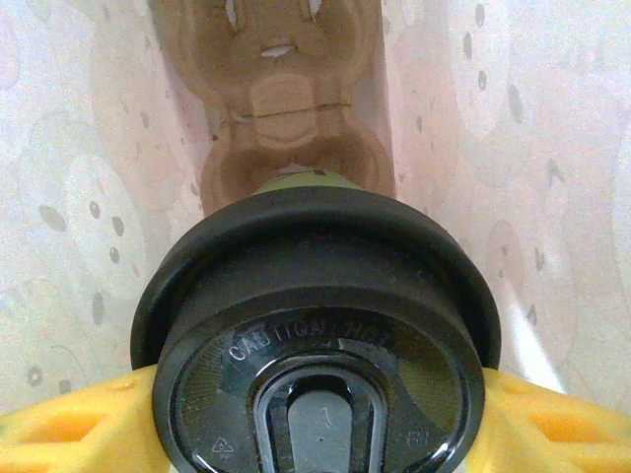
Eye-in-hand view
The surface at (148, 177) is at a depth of 159 mm.
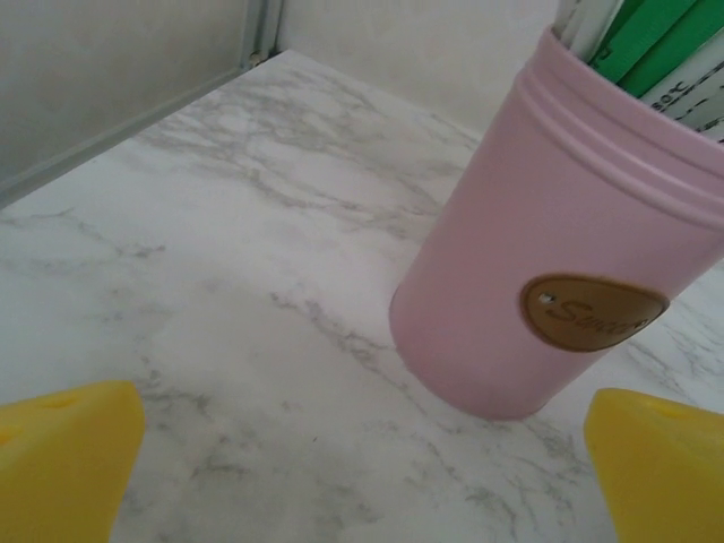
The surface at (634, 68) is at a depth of 127 mm.
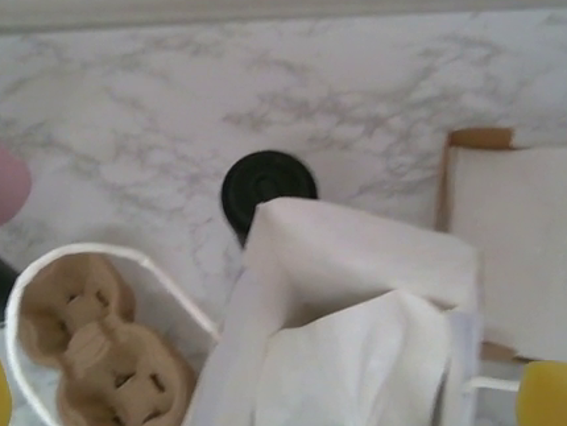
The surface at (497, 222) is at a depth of 490 mm.
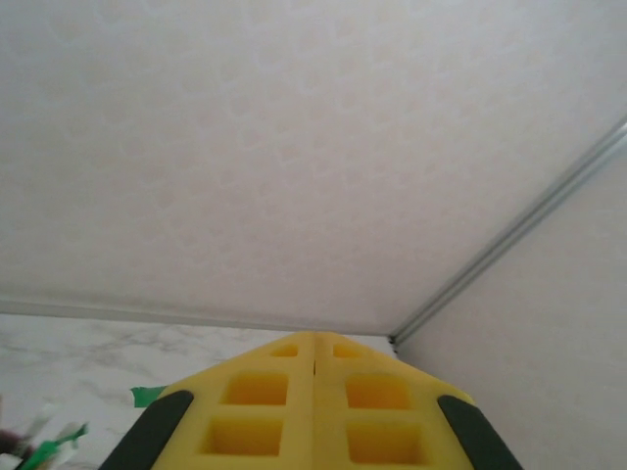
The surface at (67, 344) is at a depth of 591 mm.
